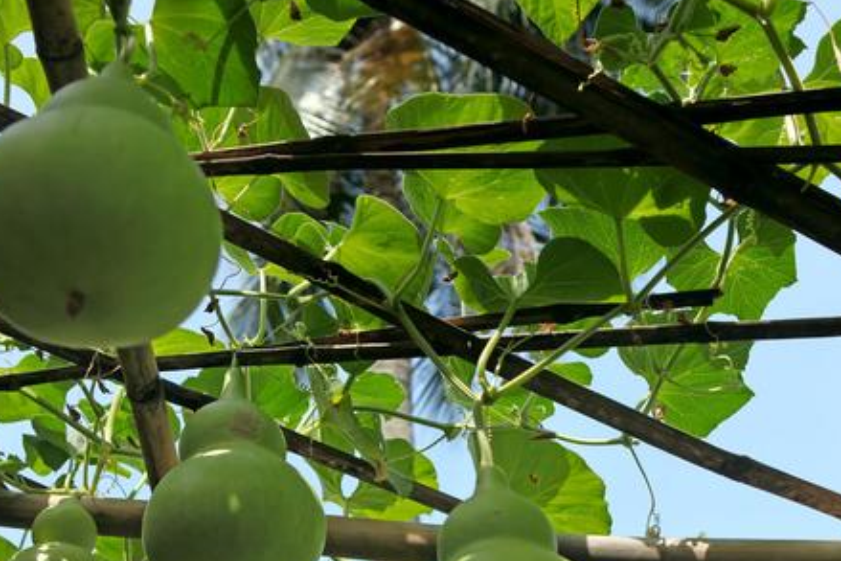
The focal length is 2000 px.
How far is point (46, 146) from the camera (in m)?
1.397
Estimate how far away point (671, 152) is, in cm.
186.9
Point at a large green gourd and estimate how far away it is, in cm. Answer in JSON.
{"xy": [90, 219], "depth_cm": 138.0}
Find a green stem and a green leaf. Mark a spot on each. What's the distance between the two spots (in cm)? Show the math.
Green stem: pixel (613, 311), depth ≈ 203.7 cm
Green leaf: pixel (466, 184), depth ≈ 214.0 cm
Gap in the image plane ≈ 20.1 cm
Depth gap = 214.0 − 203.7 = 10.3 cm
Distance = √(gap in the image plane² + depth gap²) = √(20.1² + 10.3²) = 22.6 cm
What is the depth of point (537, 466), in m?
2.434
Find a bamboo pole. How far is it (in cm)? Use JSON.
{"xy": [569, 387], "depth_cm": 227.9}
